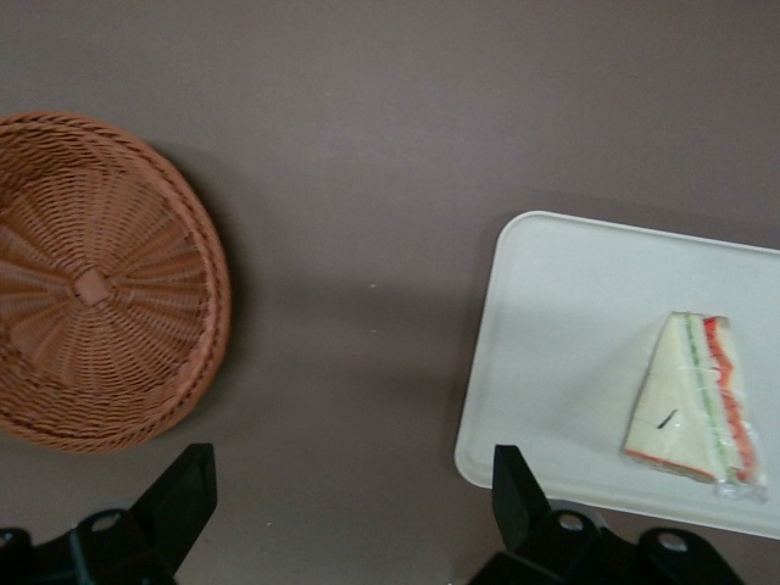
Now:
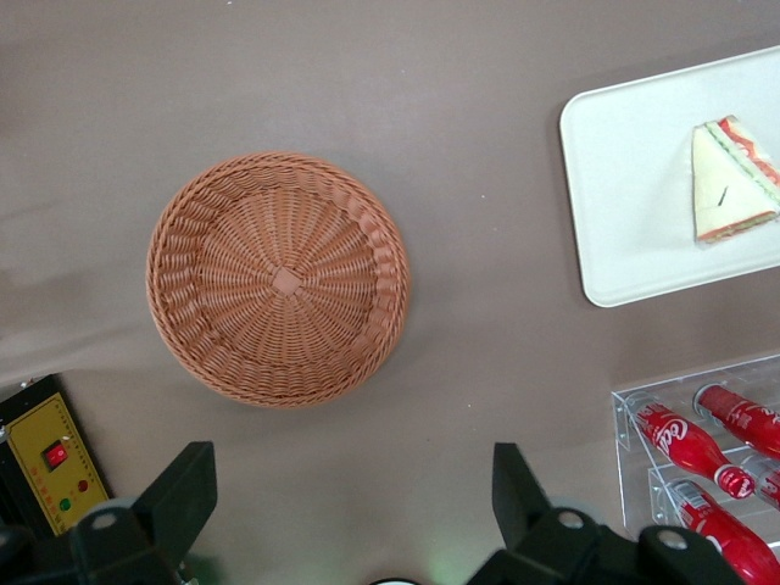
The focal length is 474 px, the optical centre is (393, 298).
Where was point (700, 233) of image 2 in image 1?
[628, 446]
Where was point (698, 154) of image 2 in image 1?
[664, 347]
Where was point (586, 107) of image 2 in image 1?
[542, 231]
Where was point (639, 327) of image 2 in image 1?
hidden
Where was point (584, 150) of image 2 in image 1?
[520, 282]
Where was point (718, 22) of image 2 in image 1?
[750, 195]
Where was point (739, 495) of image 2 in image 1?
out of view
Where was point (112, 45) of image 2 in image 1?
out of view
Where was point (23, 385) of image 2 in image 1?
out of view
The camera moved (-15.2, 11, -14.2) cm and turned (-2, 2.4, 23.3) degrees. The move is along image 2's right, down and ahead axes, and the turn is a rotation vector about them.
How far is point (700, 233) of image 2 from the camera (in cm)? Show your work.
Same point in image 1: (628, 446)
Lens distortion: small
Without the rotation = (628, 446) rotated by (2, -2.4, -23.3) degrees = (637, 328)
Disparity in y = 328 - 233 = 95 px
Pixels from centre = 328 - 298 = 30 px
Depth = (focal length * move down - pixels from centre * move ahead) / disparity = (474 * 11 - 30 * (-14.2)) / 95 = (5214 - (-426)) / 95 = 5640 / 95 = 59.4 cm
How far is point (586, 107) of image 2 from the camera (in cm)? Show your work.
Same point in image 1: (542, 231)
Lens distortion: small
Without the rotation = (542, 231) rotated by (2, -2.4, -23.3) degrees = (480, 166)
Disparity in x = 480 - 586 = -106 px
Pixels from centre = 480 - 393 = 87 px
Depth = (focal length * move right - pixels from centre * move ahead) / disparity = (474 * (-15.2) - 87 * (-14.2)) / (-106) = (-7204.8 - (-1235.4)) / (-106) = -5969.4 / (-106) = 56.3 cm
